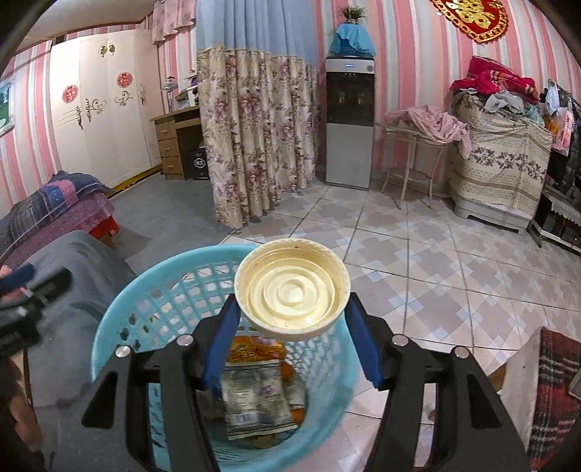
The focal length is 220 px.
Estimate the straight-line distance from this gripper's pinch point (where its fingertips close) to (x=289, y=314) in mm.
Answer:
20

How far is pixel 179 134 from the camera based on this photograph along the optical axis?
184.4 cm

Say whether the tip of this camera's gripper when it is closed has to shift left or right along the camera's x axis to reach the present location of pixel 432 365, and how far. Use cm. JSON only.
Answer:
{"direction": "right", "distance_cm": 5.2}

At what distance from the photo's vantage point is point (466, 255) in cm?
94.6

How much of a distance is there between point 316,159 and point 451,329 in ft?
5.07

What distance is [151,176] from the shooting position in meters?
2.46

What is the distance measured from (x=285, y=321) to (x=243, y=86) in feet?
3.52

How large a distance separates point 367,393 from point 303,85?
5.170ft

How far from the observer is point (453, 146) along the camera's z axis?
4.224 feet

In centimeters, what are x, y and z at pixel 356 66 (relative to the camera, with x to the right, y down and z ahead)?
(45.0, -118.5, 115.9)

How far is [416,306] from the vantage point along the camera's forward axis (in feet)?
2.43

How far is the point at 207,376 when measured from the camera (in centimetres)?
6.2

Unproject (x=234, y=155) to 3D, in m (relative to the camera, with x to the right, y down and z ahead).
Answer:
(-0.267, -0.389, 0.974)

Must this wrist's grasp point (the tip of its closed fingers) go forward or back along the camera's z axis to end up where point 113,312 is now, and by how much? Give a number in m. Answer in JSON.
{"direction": "forward", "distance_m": 0.046}

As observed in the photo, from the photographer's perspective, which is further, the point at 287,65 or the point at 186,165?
the point at 186,165

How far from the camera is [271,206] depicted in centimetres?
137.6

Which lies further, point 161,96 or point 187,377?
point 161,96

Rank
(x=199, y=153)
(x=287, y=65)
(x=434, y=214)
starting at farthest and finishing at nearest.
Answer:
(x=199, y=153) → (x=434, y=214) → (x=287, y=65)

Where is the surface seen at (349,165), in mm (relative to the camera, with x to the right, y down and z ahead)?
(442, -549, 1589)

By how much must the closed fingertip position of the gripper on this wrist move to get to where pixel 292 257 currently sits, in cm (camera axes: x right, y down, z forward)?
(-0.1, -2.5, 0.3)

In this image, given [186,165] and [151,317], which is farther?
[186,165]

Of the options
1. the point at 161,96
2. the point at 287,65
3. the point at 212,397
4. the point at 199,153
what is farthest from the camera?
the point at 161,96

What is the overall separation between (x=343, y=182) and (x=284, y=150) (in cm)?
60.6

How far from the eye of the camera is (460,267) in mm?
879

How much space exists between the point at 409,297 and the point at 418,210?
32.98 inches

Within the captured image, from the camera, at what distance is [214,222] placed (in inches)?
52.79

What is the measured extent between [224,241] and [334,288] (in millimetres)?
1109
